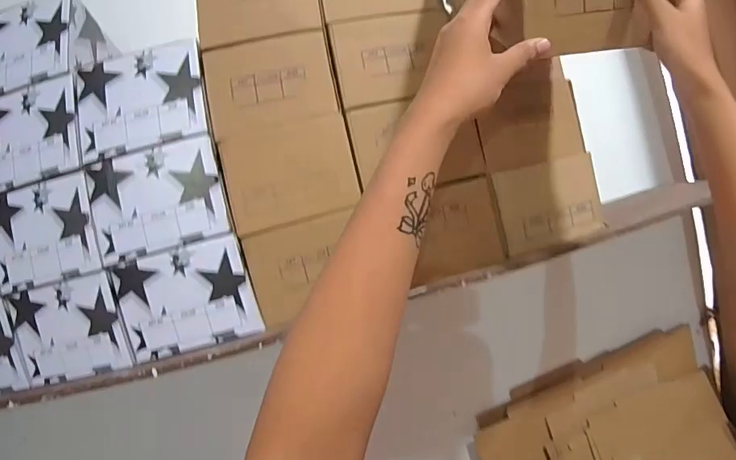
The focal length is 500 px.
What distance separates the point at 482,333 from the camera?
846 millimetres

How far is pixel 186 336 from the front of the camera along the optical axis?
1.591ft

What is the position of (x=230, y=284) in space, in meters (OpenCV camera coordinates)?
(-0.142, 0.056, 0.493)

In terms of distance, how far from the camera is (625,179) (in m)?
0.89

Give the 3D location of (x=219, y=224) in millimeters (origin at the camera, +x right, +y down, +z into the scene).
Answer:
(-151, -4, 487)

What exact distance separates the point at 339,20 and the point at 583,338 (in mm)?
726

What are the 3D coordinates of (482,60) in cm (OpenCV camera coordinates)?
(7.6, -11.7, 31.9)

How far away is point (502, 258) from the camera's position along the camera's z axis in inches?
21.40

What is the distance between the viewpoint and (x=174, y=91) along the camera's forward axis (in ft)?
1.55

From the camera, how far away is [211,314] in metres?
0.49

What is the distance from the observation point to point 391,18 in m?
0.51

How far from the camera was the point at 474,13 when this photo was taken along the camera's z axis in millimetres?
329

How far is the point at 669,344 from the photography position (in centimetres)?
87.2
